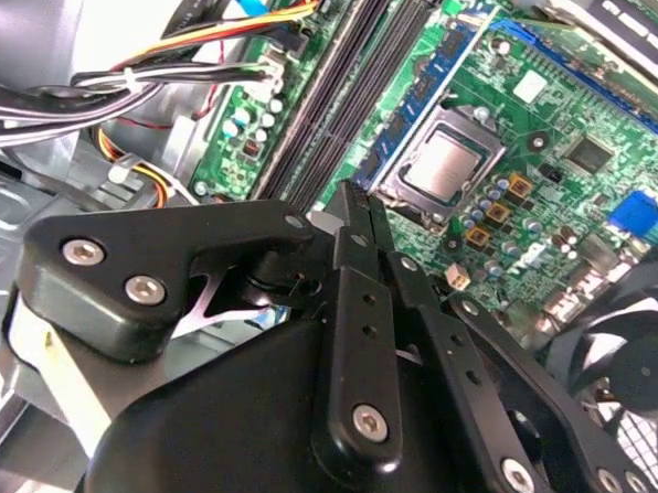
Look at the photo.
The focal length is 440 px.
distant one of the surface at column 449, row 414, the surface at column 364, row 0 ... the surface at column 364, row 0
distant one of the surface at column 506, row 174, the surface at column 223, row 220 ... the surface at column 506, row 174
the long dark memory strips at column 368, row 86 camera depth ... 22 cm
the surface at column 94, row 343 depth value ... 7 cm
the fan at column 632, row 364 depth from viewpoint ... 20 cm
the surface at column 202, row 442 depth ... 6 cm
